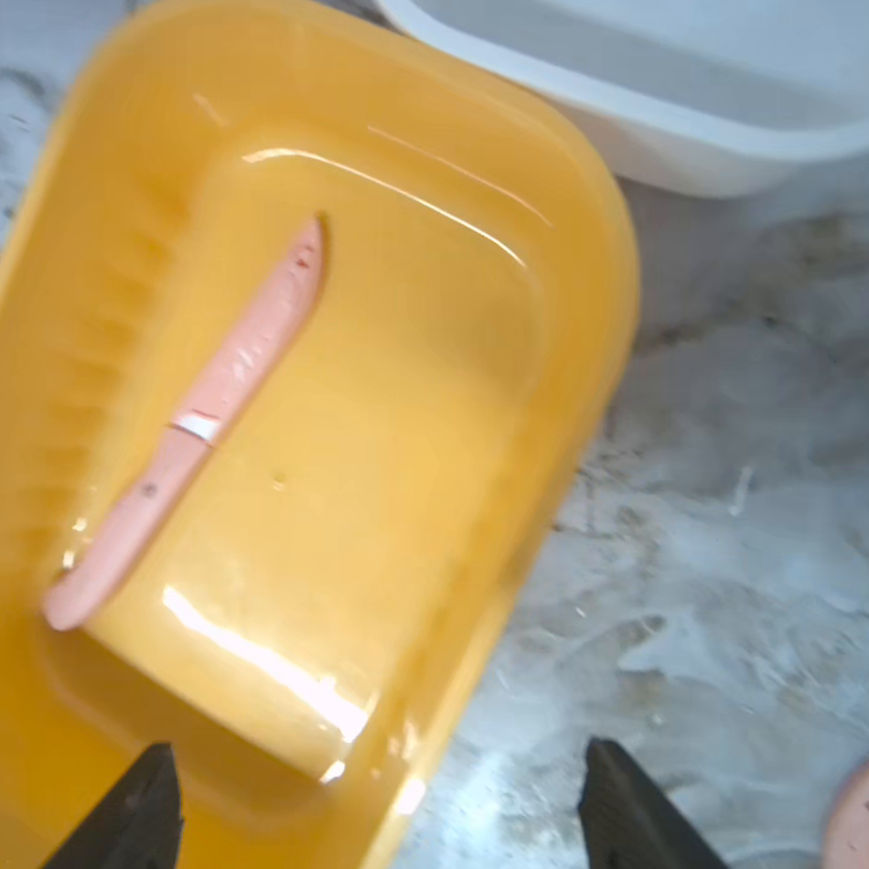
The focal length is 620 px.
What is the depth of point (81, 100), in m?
0.169
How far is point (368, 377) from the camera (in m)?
0.219
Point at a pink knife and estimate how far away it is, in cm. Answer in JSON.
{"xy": [278, 311], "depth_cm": 21.8}
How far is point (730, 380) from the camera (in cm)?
20.2
